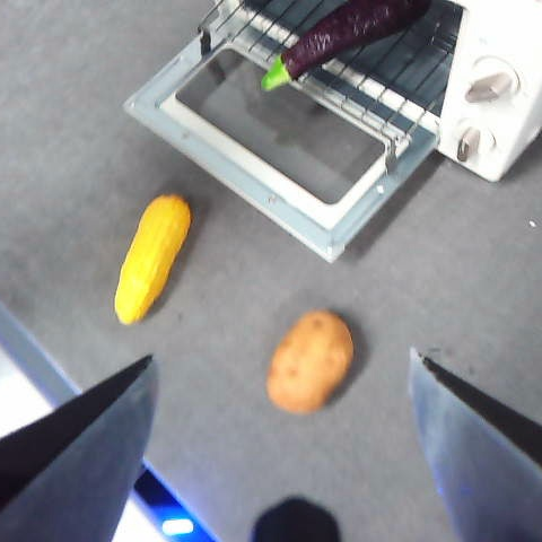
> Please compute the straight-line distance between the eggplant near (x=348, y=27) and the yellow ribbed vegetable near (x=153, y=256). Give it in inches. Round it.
approx 11 in
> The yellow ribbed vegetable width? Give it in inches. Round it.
I'd say 2 in.
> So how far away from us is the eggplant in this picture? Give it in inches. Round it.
18 in or so.
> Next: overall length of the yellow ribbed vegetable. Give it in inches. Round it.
5 in or so.
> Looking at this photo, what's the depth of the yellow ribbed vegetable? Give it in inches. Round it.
Looks like 19 in.
